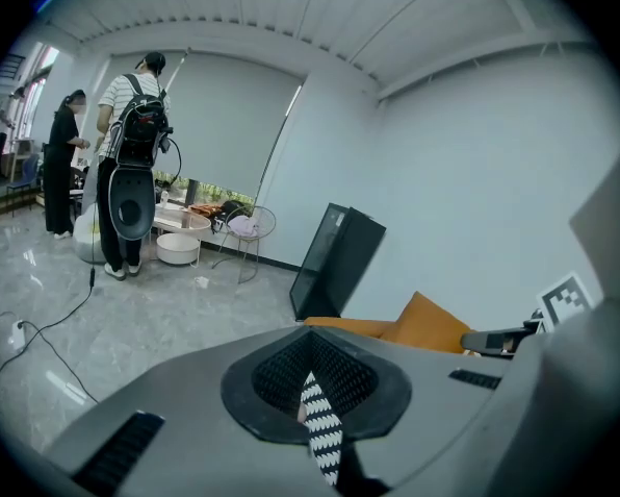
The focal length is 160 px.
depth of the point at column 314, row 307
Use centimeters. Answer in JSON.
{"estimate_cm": 129.2}
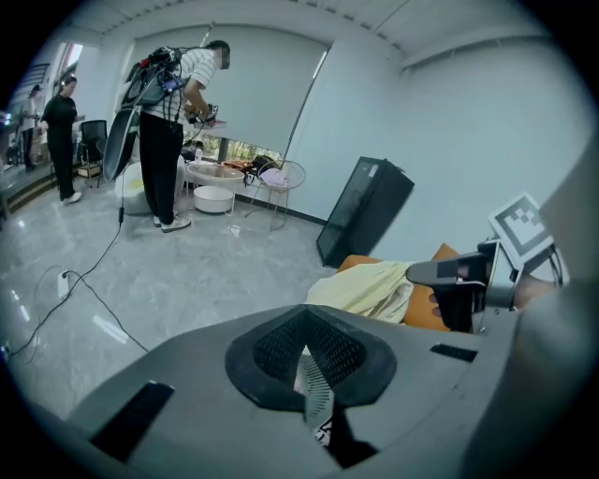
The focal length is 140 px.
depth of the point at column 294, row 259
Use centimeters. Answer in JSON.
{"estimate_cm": 124.8}
